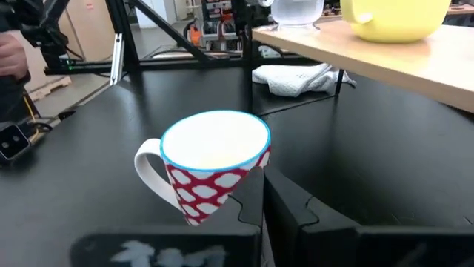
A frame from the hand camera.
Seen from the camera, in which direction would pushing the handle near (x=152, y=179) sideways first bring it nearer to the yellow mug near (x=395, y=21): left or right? Right
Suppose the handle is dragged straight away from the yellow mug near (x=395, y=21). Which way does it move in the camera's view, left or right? Left
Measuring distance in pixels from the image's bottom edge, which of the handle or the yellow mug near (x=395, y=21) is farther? The yellow mug
